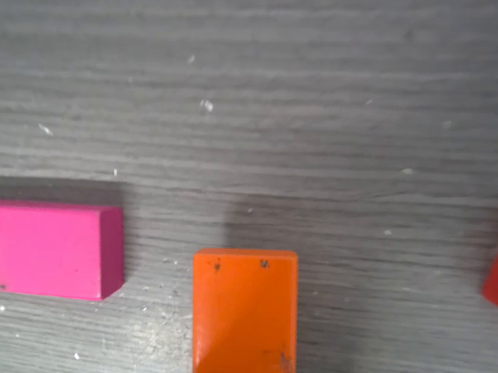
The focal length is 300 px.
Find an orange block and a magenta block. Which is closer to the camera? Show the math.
Orange block: at (246, 283), depth ≈ 7.9 cm
Magenta block: at (25, 247), depth ≈ 10.1 cm
Comparison: 7.9 < 10.1
Closer: orange block
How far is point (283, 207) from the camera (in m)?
0.10
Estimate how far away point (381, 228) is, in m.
0.10
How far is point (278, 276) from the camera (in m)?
0.08
